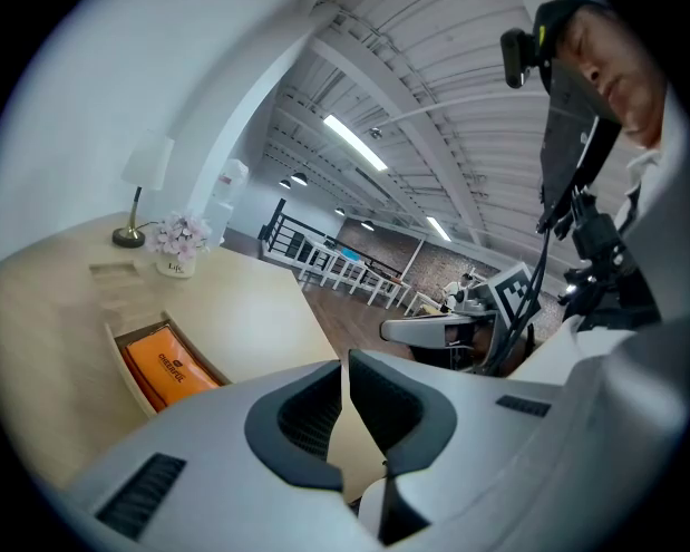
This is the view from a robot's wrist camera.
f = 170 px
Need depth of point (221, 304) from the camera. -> 0.425 m.
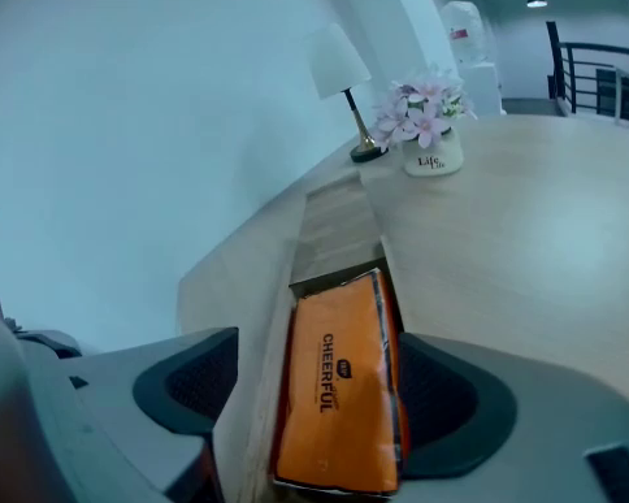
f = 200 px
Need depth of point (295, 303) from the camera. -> 0.203 m.
